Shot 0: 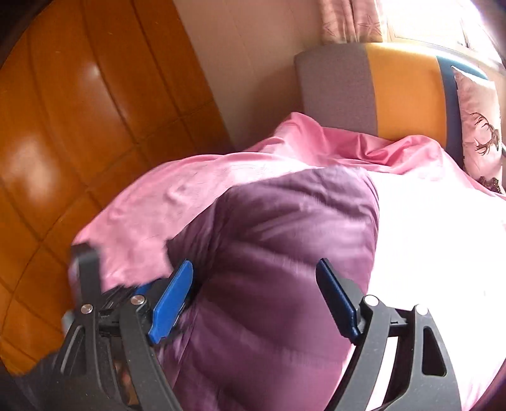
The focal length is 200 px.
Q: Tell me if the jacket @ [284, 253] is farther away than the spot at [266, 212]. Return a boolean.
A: false
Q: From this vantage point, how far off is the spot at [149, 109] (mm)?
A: ~979 millimeters
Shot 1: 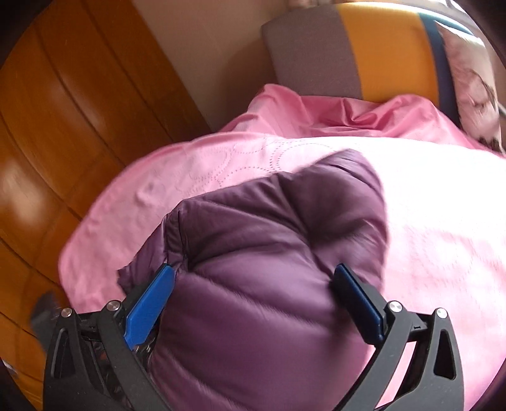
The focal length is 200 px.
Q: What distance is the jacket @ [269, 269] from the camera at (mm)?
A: ~121 millimeters
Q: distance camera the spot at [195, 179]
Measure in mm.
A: ~408 millimeters
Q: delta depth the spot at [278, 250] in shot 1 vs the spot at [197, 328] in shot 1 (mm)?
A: ~32 millimeters
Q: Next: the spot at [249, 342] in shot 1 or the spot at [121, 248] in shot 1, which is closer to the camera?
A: the spot at [249, 342] in shot 1
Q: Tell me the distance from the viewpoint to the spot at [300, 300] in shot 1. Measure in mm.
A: ~104 millimeters
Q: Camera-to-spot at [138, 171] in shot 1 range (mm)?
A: ~609 millimeters
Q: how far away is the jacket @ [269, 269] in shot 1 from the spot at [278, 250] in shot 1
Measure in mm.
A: ~17 millimeters
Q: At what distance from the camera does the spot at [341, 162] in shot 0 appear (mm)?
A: ~793 millimeters
